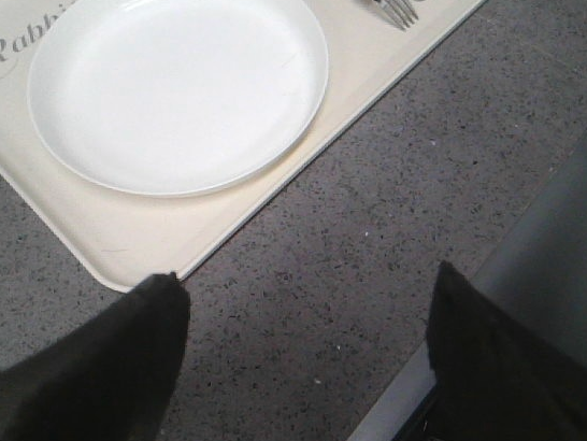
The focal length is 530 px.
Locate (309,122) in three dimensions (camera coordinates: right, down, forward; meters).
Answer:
(0.009, -0.059, 0.313)

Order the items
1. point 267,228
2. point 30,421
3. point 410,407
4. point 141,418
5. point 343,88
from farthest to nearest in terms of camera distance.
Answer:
point 343,88, point 267,228, point 410,407, point 141,418, point 30,421

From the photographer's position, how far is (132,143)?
32.3 centimetres

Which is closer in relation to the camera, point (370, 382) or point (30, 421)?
point (30, 421)

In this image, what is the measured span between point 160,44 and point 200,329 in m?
0.20

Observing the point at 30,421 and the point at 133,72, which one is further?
the point at 133,72

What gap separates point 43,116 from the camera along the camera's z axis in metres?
0.32

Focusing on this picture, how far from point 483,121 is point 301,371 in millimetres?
188

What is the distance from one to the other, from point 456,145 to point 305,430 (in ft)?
0.60

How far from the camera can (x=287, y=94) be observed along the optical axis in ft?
1.10

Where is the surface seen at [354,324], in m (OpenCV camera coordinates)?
(0.032, 0.054, 0.276)

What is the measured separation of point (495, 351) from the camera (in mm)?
88

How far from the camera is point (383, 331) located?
0.27 metres

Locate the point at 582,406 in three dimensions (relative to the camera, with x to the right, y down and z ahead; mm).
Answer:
(38, 24, 70)

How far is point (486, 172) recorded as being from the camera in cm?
31.1

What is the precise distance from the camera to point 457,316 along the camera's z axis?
103 mm

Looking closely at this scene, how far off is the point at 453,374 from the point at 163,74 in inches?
11.65

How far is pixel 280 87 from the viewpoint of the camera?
13.25 inches

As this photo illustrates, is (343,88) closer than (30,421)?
No

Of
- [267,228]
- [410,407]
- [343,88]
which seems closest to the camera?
[410,407]

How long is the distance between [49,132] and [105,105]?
0.04 m

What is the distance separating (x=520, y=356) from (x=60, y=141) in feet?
0.98

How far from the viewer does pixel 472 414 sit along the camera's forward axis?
0.316 feet
